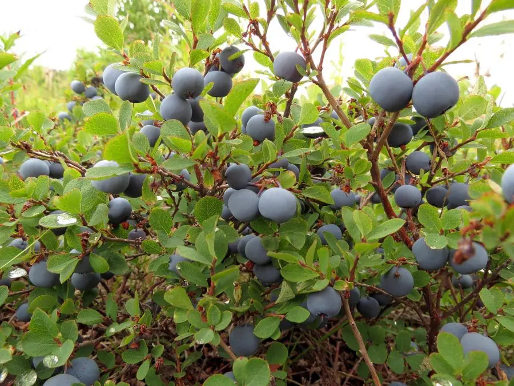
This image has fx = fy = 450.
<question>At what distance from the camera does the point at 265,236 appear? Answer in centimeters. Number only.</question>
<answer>13</answer>
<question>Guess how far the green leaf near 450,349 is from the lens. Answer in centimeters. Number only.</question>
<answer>10</answer>
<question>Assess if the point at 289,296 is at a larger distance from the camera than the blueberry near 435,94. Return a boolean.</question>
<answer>true</answer>
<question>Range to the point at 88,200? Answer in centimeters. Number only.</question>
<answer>13</answer>
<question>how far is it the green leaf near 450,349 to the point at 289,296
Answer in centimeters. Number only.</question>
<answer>4</answer>
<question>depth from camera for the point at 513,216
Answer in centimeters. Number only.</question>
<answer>8</answer>
